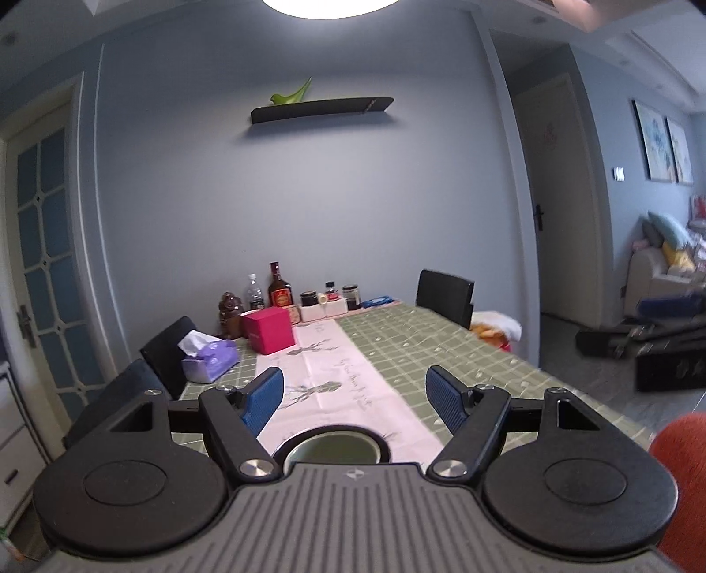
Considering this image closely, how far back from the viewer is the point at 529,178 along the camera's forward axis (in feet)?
8.652

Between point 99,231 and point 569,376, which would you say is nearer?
point 99,231

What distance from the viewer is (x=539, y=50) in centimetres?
177.6

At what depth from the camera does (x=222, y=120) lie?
1172 millimetres

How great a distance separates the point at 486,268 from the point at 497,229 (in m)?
0.212

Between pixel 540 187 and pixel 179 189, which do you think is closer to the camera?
pixel 179 189

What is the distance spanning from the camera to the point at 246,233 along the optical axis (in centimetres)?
127.6

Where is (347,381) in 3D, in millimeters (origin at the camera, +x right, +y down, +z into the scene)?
(-14, 195, 713)

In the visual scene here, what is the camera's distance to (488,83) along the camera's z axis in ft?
4.638

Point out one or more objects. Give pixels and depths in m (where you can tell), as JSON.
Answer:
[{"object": "red sleeve", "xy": [681, 485]}, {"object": "bowl", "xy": [331, 447], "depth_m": 0.327}, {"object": "pink runner", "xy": [335, 375], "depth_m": 0.758}]

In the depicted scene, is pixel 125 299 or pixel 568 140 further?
pixel 568 140

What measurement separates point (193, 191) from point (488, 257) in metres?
1.408

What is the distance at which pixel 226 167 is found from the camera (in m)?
1.215

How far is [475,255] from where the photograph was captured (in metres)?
1.536

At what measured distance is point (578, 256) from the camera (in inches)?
88.84

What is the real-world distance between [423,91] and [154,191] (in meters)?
1.312

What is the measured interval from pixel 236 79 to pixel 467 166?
1163 millimetres

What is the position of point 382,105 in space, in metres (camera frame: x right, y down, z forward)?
(0.123, -0.817, 1.248)
